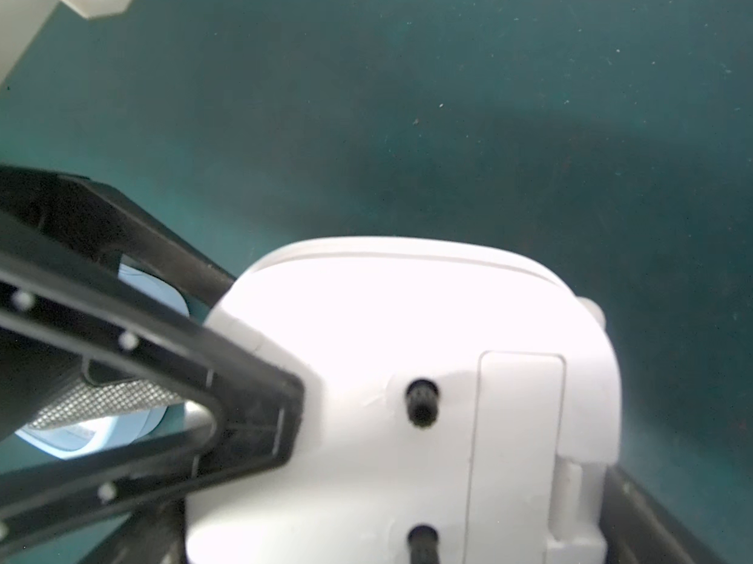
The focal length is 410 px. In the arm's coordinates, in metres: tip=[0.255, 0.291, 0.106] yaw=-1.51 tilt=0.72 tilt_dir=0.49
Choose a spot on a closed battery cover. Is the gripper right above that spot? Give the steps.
Closed battery cover: at (514, 471)
Going straight down, the gripper lands at: (387, 494)
Error right in the picture ≈ 0.029 m
Error up in the picture ≈ 0.010 m
Picture right, in the arm's axes = (cos(yaw), sin(yaw)) = (cos(-1.51), sin(-1.51)) = (0.061, -0.998)
Picture up, in the arm's axes = (-sin(yaw), cos(yaw)) = (0.998, 0.061)
Move = error right × picture right + error up × picture up = 0.029 × (0.061, -0.998) + 0.010 × (0.998, 0.061) = (0.012, -0.028) m
New position = tip + move = (0.255, 0.291) + (0.012, -0.028) = (0.267, 0.263) m
Distance to move = √(0.012² + (-0.028)²) = 0.030 m
Lined up (within 0.02 m)? 0.030 ≥ 0.02, so no
